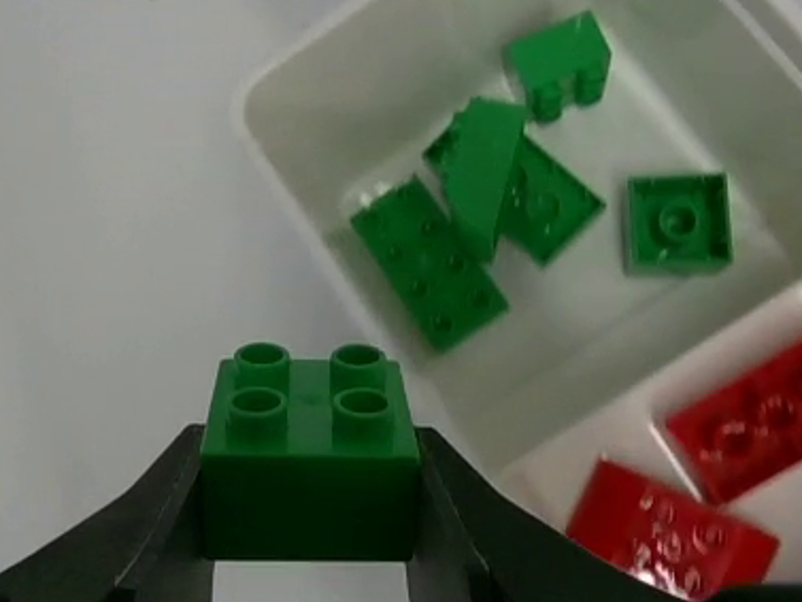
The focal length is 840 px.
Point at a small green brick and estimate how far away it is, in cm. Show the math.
Position in the image: (677, 211)
Endpoints: (626, 224), (728, 224)
Size in the image = 728 - 626 = 102 px
Physical size ≈ 3.4 cm
Depth = focal length · physical size / size in the image = 840 · 3.4 / 102 = 28.0 cm
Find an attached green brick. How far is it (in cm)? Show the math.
Position in the image: (307, 443)
Endpoints: (201, 450), (417, 454)
Size in the image = √((417 - 201)² + (454 - 450)²) = 216 px
Physical size ≈ 3.1 cm
Depth = focal length · physical size / size in the image = 840 · 3.1 / 216 = 12.1 cm
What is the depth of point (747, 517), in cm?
28.2
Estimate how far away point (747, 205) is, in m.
0.296
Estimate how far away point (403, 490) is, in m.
0.120
